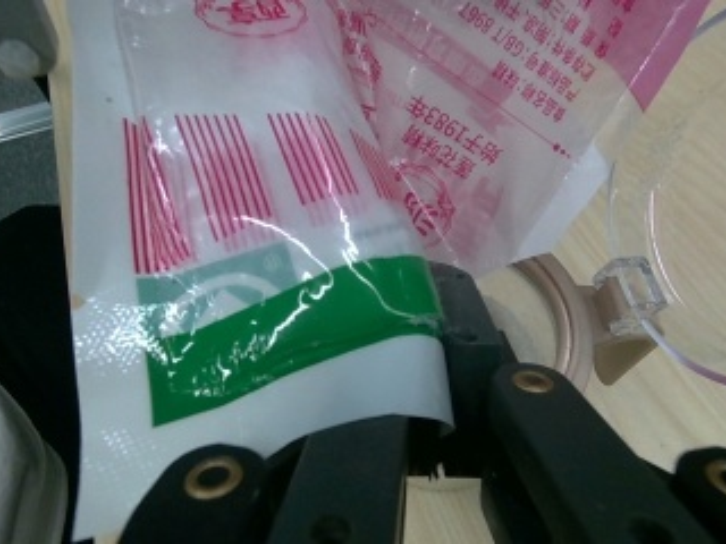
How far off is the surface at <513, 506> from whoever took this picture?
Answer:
~0.07 m
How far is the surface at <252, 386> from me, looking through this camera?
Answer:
~0.07 m
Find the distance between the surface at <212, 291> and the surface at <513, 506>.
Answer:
~0.06 m
